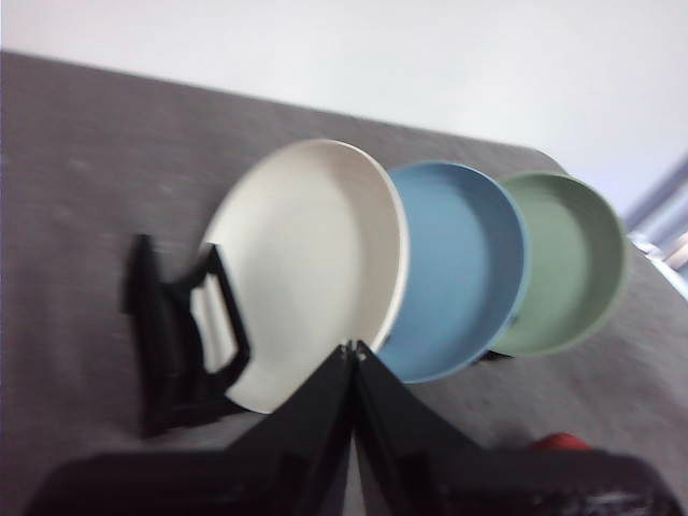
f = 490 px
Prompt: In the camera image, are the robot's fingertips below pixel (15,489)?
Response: No

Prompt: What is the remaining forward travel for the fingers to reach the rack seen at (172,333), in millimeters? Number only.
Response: 169

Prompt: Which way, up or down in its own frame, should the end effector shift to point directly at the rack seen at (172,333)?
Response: down

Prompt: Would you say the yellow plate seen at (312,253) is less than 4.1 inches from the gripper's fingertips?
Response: No

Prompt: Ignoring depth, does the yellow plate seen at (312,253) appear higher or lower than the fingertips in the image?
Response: Higher

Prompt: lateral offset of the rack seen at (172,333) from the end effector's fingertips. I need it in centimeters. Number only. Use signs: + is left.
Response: +11.8

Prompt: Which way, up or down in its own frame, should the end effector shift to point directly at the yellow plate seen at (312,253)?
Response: down

